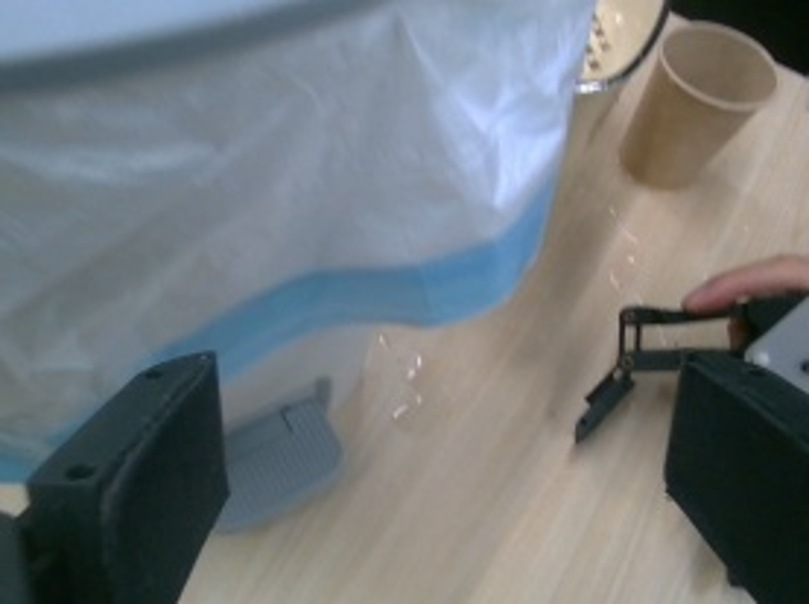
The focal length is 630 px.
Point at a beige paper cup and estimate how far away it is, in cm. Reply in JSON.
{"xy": [684, 126], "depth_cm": 37.4}
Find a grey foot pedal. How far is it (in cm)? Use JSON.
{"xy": [284, 450], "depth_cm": 28.0}
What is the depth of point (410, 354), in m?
0.344
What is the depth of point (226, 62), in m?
0.094
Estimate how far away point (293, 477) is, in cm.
27.4
